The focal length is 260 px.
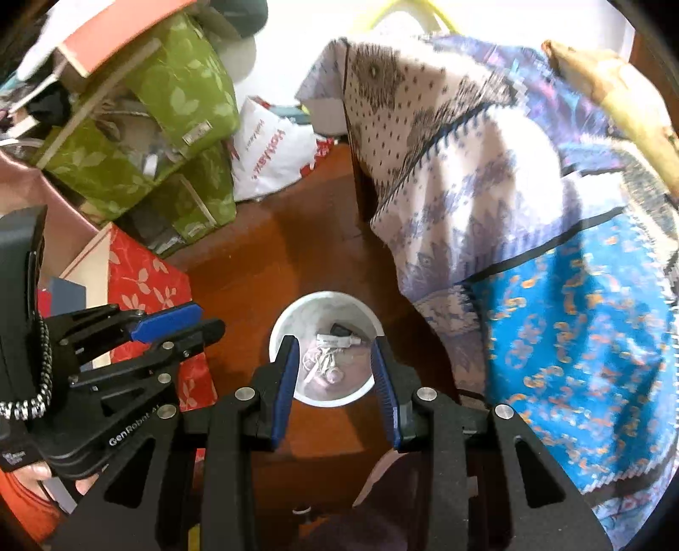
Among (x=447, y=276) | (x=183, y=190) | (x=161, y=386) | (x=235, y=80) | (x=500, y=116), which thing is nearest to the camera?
(x=161, y=386)

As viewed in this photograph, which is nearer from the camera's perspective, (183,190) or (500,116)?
(500,116)

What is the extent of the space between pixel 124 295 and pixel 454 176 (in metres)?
0.56

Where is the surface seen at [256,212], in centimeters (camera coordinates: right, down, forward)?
(-22.9, -20.8, 76.0)

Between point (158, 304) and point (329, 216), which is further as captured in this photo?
point (329, 216)

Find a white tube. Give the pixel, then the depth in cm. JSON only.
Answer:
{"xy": [338, 339], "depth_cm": 55.0}

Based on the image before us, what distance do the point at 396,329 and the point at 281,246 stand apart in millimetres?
371

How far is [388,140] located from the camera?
25.1 cm

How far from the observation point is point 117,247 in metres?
0.41

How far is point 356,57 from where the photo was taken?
0.23m

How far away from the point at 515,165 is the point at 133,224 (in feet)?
2.76

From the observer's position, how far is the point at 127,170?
1.248ft

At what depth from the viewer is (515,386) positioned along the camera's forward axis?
15.5 cm

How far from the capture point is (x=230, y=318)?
651 millimetres

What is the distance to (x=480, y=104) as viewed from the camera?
13.6 centimetres

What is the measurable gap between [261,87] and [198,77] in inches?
20.41

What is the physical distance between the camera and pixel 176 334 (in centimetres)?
13.1

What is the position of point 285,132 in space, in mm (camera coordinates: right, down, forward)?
(-125, -412, 634)
